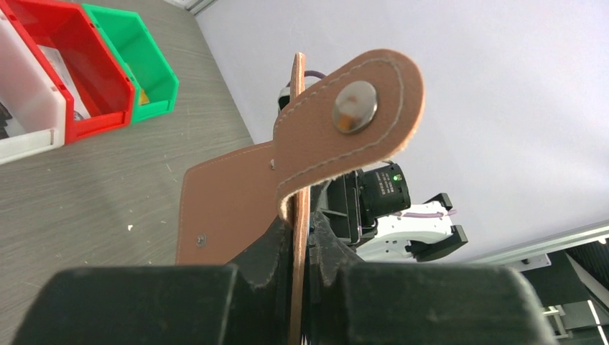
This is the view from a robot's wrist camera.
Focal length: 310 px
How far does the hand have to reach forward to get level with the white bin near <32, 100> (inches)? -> 8.9 in in the pointing direction.
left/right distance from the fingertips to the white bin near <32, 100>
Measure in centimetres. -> 32.8 cm to the left to line up with the white bin near <32, 100>.
